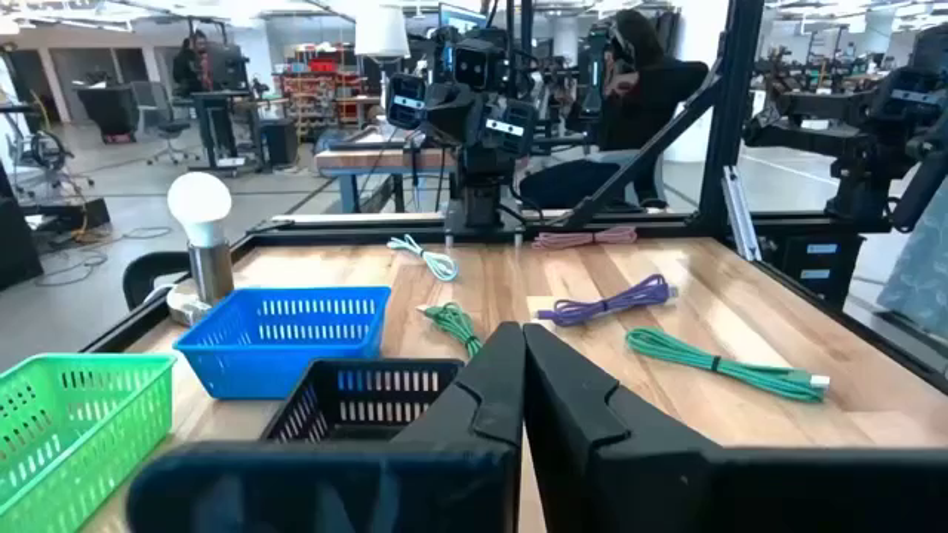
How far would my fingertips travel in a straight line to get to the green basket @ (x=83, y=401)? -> My estimate: 407 millimetres.
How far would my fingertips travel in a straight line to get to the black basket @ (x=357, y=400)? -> My estimate: 247 millimetres.
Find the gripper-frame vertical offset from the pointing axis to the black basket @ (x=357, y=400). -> You'd move 140 millimetres down.
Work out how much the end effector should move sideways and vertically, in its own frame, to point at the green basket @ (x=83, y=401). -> Move 311 millimetres left and 162 millimetres down.
